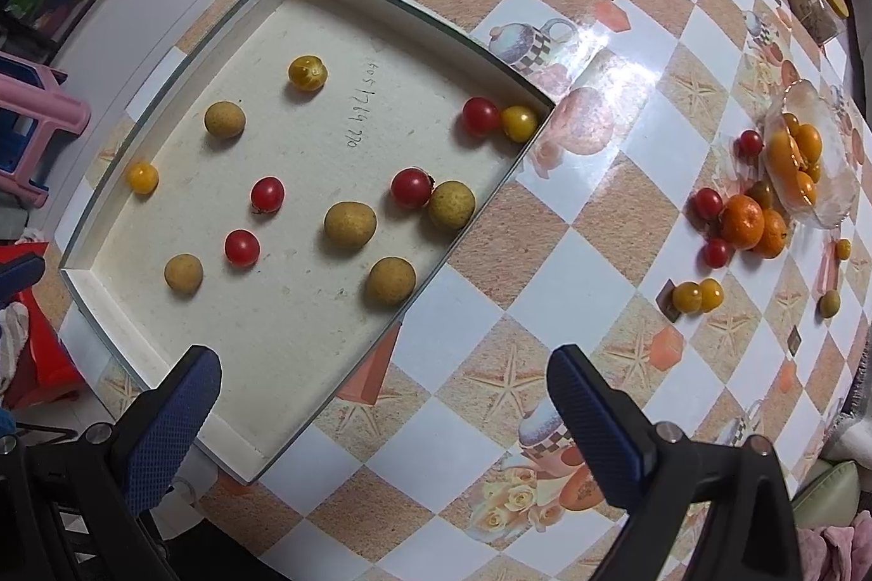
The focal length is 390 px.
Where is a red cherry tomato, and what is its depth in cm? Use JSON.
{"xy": [267, 193], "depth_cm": 21.8}
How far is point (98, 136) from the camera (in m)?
0.92
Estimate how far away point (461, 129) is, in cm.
22.7
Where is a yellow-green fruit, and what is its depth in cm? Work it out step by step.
Location: (450, 208)
Edges: (441, 226), (462, 183)
Size in pixels = √((462 − 441)² + (226 − 183)²) = 48 px
Real size ≈ 2.6 cm
Distance from the camera = focal length × real size / size in pixels = 390 × 2.6 / 48 = 21.1 cm
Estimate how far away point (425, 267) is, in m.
0.22
